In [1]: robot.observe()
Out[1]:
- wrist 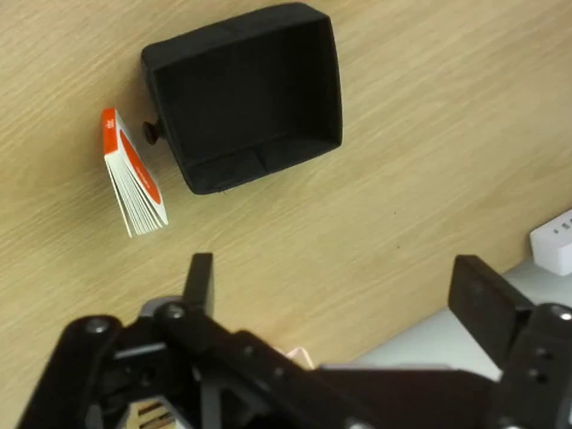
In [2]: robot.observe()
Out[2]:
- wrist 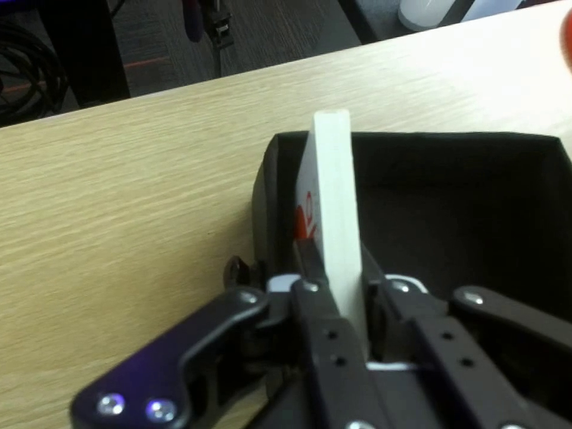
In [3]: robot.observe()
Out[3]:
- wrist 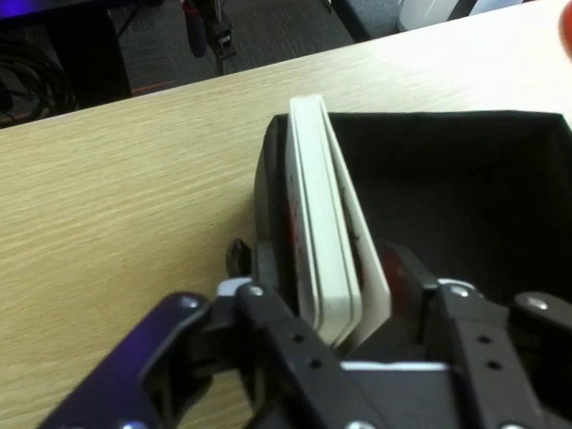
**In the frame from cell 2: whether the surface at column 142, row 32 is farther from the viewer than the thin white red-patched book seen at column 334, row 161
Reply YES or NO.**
YES

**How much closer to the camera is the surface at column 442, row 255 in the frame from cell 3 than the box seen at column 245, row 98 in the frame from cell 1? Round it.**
7 in

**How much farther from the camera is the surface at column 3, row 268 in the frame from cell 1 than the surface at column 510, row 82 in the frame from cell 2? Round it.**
5 in

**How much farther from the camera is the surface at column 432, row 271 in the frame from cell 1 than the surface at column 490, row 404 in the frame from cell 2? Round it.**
25 in

